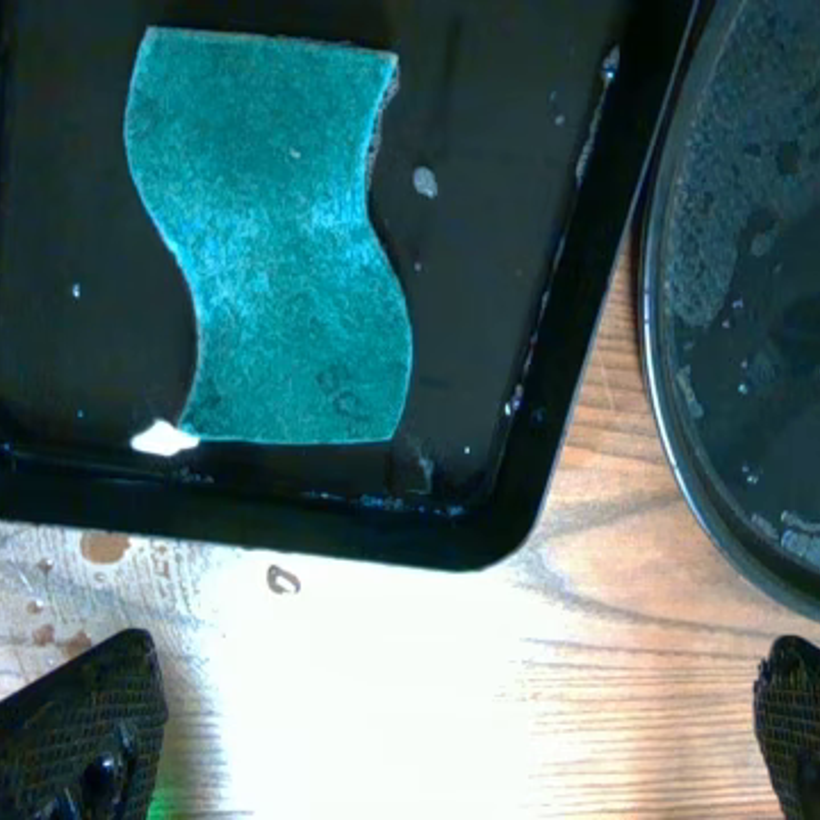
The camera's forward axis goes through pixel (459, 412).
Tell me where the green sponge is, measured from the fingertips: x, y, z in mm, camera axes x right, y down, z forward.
(-61, -124, 125)
